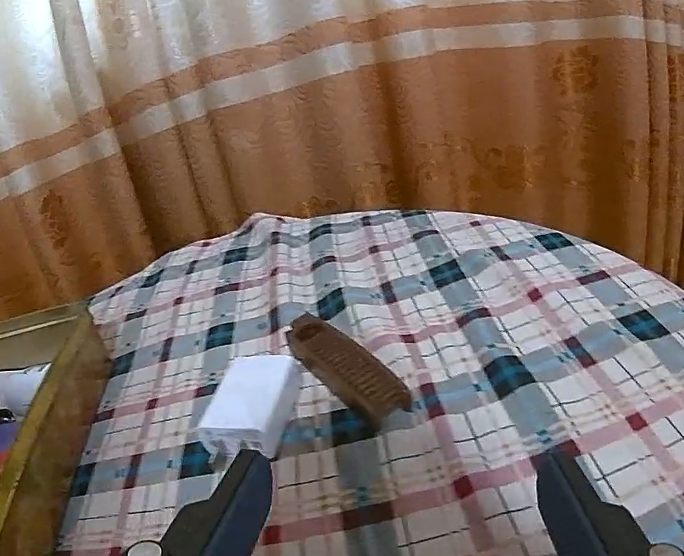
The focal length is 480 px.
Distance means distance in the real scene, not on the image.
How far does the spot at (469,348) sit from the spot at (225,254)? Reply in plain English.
Roughly 24.7 cm in a straight line.

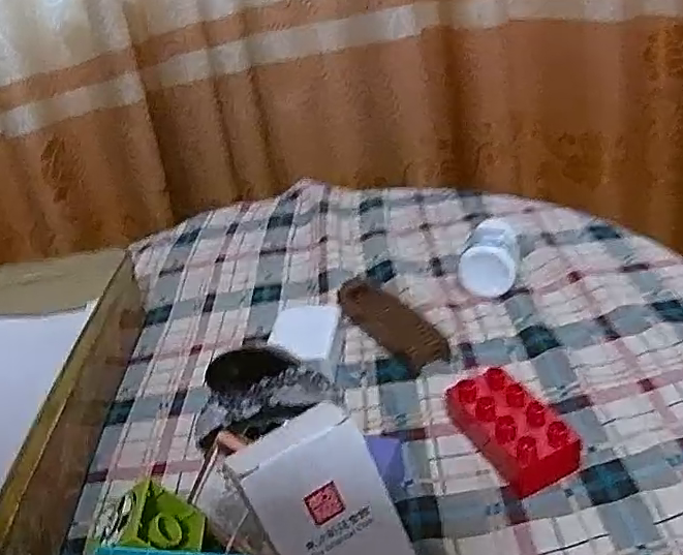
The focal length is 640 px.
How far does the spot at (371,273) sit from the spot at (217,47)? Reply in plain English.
Roughly 37.6 cm in a straight line.

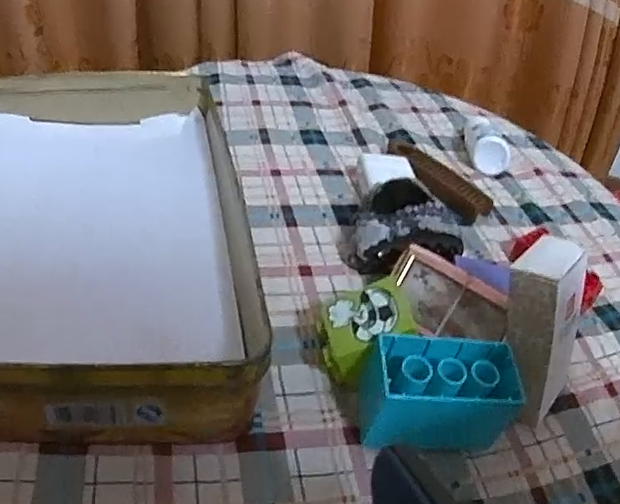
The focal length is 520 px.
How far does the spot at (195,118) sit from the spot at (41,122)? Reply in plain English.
Roughly 12.4 cm in a straight line.

